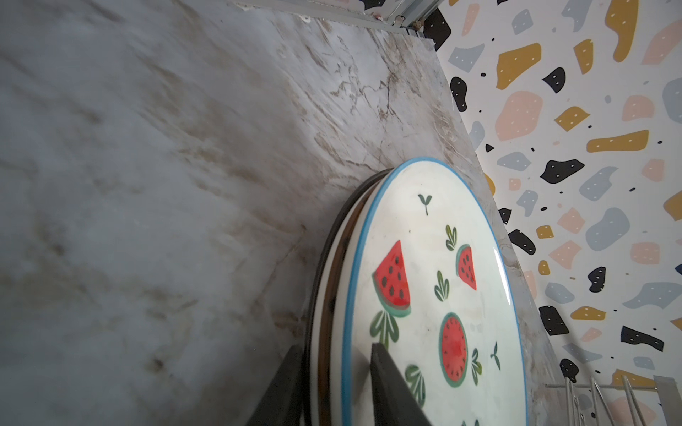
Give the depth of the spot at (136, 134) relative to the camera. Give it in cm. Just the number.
9.4
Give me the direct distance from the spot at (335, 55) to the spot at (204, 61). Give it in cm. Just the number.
10.8
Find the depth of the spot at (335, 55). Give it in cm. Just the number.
19.0
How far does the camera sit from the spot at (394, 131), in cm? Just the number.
22.1
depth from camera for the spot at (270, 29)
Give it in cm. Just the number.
15.2
